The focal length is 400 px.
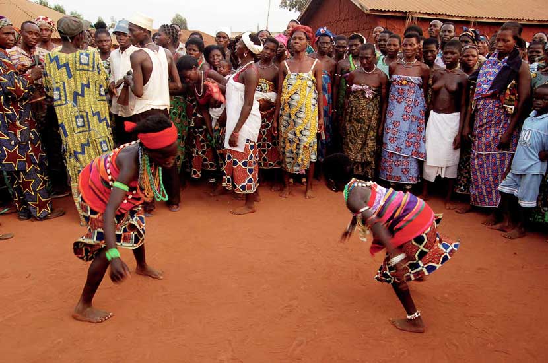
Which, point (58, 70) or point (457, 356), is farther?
point (58, 70)

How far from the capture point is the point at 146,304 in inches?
119

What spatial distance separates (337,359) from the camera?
2.47m

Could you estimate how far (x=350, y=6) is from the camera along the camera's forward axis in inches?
520

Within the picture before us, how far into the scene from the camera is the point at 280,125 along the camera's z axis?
5.40 meters

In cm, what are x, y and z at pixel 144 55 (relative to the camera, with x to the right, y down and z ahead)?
(-140, -136, 430)

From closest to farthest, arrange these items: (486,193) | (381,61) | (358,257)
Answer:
(358,257), (486,193), (381,61)

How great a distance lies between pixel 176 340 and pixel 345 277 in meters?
1.54

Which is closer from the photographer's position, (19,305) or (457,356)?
(457,356)

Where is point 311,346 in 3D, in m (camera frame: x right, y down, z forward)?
(0.24, 1.07, 2.59)

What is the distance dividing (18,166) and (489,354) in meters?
4.78

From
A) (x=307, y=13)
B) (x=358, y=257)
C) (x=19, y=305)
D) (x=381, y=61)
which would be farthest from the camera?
(x=307, y=13)

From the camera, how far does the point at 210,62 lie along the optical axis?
5719 mm

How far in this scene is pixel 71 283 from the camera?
332 centimetres

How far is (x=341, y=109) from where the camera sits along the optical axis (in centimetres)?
614

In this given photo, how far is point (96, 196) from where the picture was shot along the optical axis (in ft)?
8.82

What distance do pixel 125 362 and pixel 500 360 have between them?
7.65 feet

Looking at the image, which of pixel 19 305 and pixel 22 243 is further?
pixel 22 243

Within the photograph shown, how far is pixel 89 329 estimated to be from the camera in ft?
8.98

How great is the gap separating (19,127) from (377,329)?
4201 mm

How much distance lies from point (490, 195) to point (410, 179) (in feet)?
3.36

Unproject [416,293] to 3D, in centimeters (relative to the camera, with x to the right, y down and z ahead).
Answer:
(115, 90, 321)

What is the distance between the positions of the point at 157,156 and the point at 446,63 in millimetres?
3955
